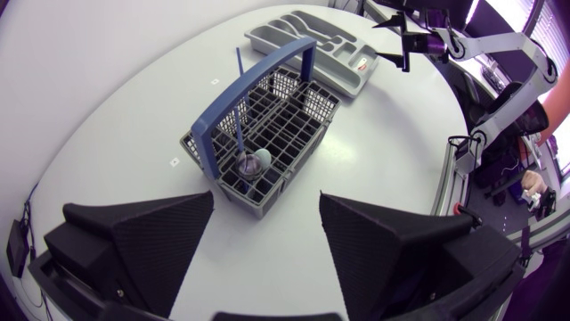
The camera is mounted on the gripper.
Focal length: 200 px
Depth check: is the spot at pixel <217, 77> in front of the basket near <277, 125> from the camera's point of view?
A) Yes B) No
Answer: B)
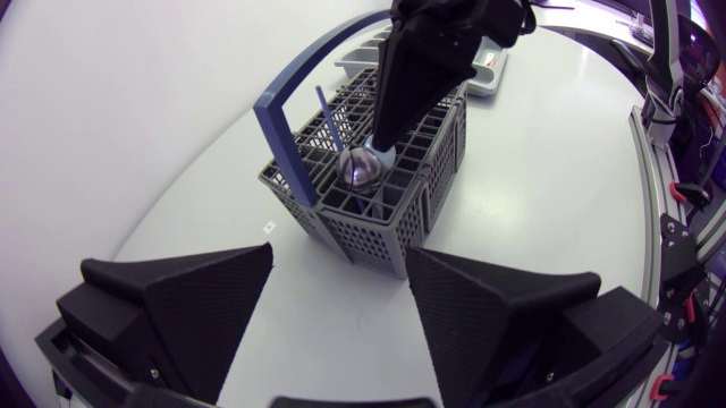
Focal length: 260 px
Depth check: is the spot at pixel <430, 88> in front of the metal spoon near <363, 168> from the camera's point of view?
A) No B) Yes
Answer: B)
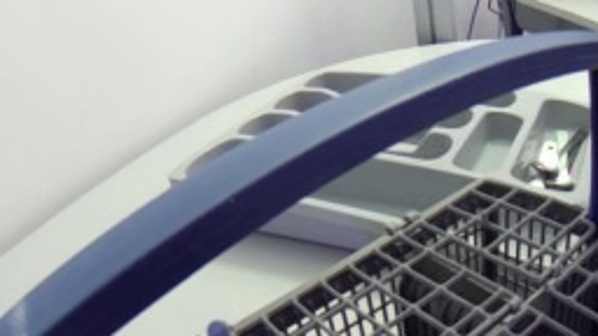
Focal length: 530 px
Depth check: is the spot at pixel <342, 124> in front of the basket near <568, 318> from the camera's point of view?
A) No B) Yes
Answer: B)
